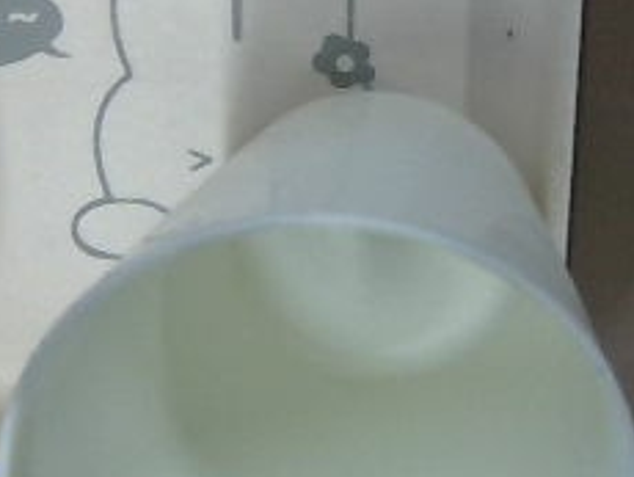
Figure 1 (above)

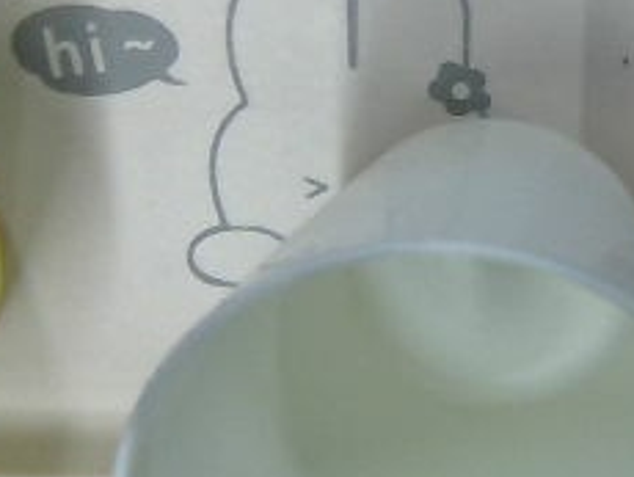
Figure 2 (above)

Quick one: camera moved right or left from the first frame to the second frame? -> left
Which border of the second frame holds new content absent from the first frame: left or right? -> left
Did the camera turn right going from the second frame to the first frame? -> yes
